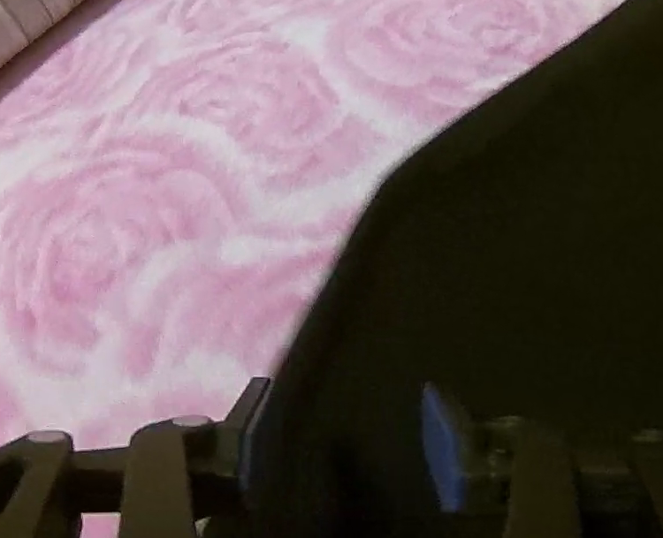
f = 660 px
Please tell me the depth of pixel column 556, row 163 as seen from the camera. 21.5 centimeters
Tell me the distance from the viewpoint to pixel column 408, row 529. 16.4 centimeters
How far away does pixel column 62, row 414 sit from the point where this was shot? 22.4 centimeters
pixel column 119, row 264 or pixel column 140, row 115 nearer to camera pixel column 119, row 264
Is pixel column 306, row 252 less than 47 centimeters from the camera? yes
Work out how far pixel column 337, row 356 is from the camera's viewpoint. 20.4 centimeters
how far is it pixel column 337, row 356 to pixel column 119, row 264 10.4 centimeters
